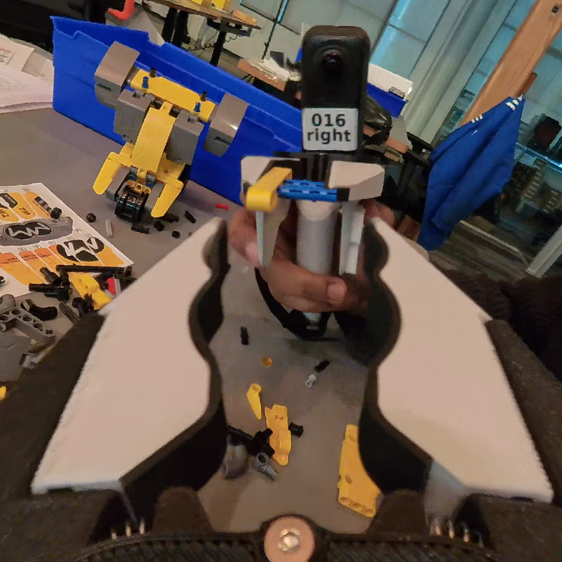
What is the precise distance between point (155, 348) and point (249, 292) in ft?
0.995

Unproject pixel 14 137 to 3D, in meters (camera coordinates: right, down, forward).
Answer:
(-0.270, -0.146, 0.443)

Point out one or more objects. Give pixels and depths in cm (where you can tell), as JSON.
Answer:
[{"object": "blue pin", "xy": [307, 189], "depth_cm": 16.3}, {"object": "blue bin", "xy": [267, 126]}]

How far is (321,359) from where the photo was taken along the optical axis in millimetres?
355

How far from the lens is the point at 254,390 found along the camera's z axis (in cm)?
29.0

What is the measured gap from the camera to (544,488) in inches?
2.42

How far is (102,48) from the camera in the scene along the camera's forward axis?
0.475 metres

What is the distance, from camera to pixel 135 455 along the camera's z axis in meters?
0.067

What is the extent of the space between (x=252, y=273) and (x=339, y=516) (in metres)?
0.231

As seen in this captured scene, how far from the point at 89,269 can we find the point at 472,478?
0.313 meters

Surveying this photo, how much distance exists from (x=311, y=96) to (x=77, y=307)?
0.212 m

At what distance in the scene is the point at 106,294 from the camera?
30.5 centimetres

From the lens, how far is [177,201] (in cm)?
47.7

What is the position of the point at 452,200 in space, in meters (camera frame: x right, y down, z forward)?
(0.757, -0.360, 1.871)

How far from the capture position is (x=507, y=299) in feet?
1.308
